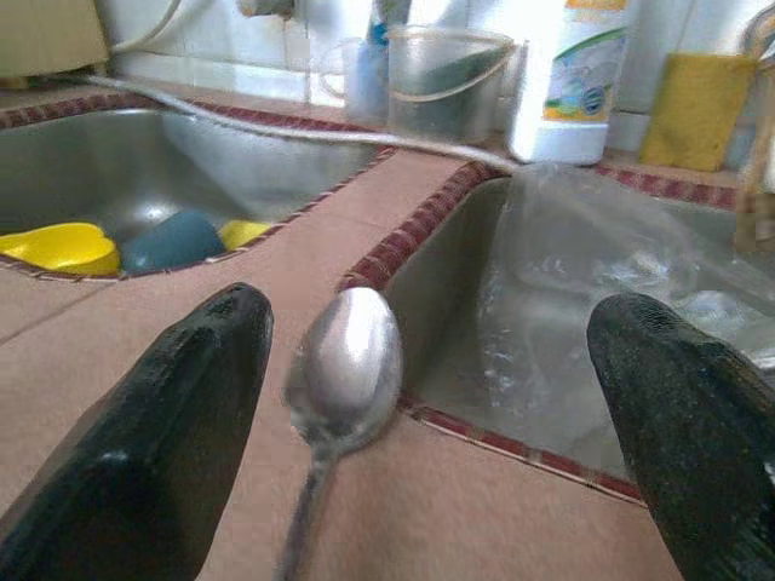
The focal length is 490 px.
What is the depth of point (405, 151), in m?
0.442
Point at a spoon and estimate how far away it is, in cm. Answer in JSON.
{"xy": [343, 386], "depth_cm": 16.1}
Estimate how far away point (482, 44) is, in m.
0.402
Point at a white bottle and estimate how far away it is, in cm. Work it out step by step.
Pixel: (577, 36)
Opposite edges: (524, 68), (614, 88)
Span in the image = sqrt((614 - 524)^2 + (88 - 68)^2) = 92 px
Real span: about 7.3 cm
Distance from the camera = focal length * real span / span in the image = 490 * 7.3 / 92 = 38.9 cm
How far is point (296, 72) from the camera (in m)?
0.588
